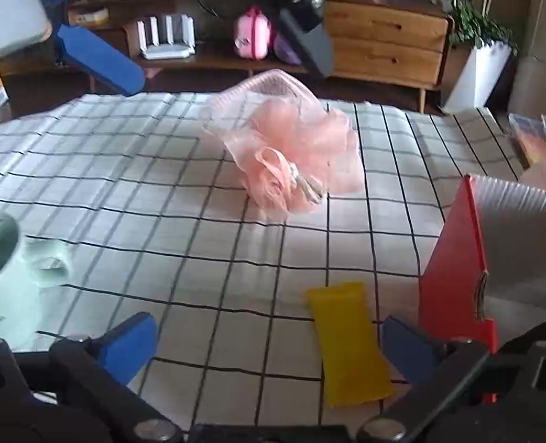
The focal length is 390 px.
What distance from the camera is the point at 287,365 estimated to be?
9.55 inches

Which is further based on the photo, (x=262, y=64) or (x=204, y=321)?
(x=262, y=64)

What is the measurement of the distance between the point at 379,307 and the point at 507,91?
1778mm

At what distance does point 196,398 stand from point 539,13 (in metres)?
1.796

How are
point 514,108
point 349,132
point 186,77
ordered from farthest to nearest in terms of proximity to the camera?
point 186,77
point 514,108
point 349,132

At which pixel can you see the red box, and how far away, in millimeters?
(463, 268), 195 millimeters

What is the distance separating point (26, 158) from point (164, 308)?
1.036 feet

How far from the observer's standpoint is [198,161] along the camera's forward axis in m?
0.416

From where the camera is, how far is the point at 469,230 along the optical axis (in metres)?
0.198

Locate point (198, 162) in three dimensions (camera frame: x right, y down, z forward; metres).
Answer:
(-0.080, -0.063, 0.414)

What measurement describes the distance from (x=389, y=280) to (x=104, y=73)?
0.246m

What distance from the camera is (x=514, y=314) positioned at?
0.265m

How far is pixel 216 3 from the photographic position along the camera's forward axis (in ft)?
5.411

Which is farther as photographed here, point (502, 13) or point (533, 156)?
point (502, 13)

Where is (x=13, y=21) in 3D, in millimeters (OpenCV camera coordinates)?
(-71, -55, 79)

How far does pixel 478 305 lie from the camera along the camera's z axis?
0.162 m

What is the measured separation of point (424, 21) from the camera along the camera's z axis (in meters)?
1.297

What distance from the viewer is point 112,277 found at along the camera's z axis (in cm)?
29.3
